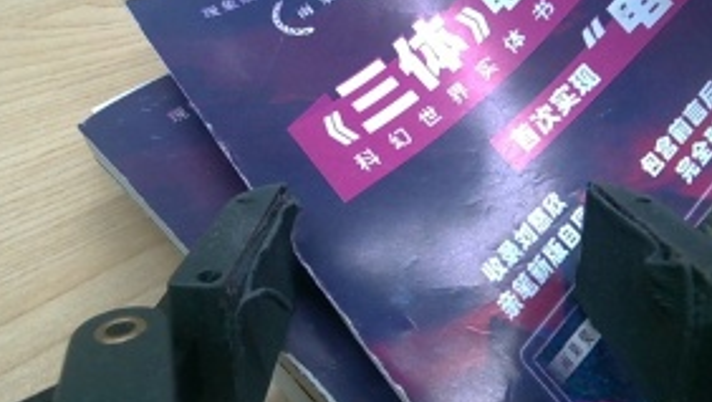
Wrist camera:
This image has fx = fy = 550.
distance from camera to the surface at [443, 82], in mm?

125 mm.

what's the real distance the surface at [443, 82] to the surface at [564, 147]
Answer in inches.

1.2 in.

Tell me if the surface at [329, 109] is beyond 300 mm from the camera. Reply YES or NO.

NO.

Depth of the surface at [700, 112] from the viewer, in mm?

124 mm.

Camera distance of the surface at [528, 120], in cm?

11.7 cm.

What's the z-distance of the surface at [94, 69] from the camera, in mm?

179 mm.

